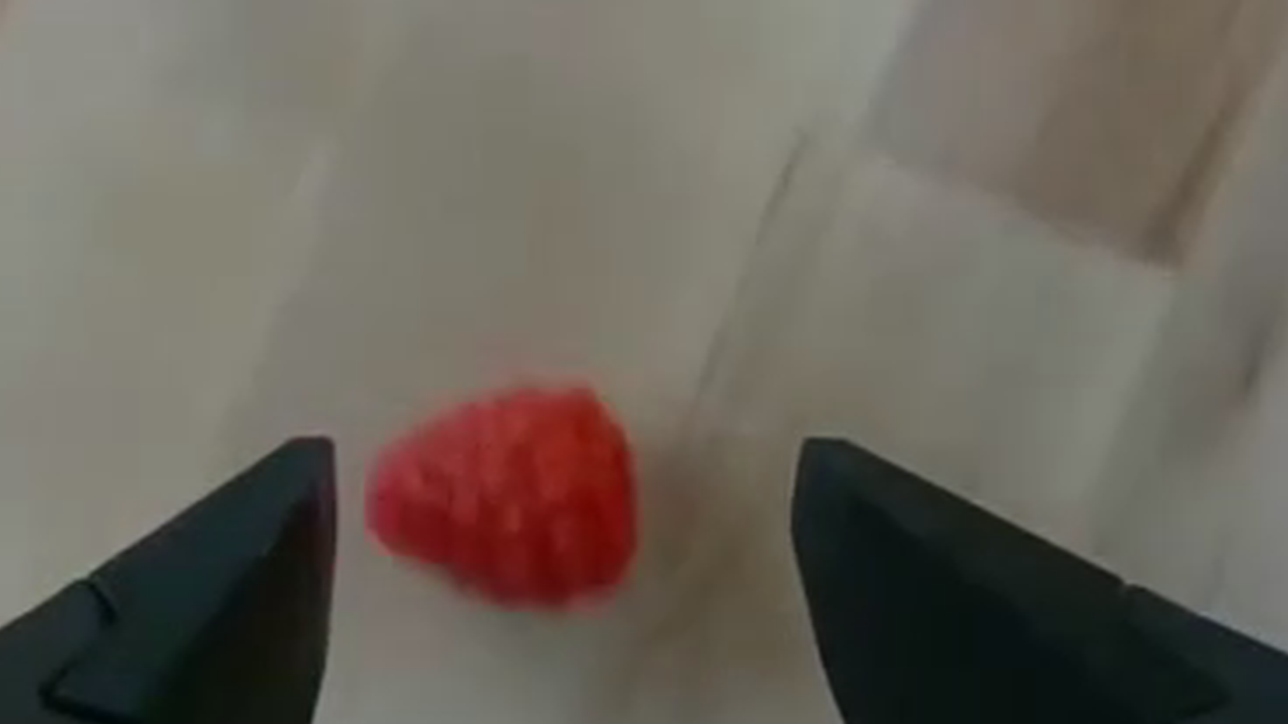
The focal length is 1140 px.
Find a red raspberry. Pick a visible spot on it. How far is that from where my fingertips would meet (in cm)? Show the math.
Where the fingertips would meet: pixel (589, 498), depth ≈ 11.0 cm
Red raspberry: pixel (502, 505), depth ≈ 11.8 cm
Ahead = object depth - fingertip depth = 11.8 - 11.0 = 0.8 cm
Right of the fingertips ≈ -0.8 cm
Down from the fingertips ≈ 0.2 cm
Total distance = √(ahead² + right² + down²) = √(0.8² + (-0.8)² + 0.2²) = 1.1 cm
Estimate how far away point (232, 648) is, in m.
0.074
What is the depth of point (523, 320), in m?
0.125
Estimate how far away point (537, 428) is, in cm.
12.1
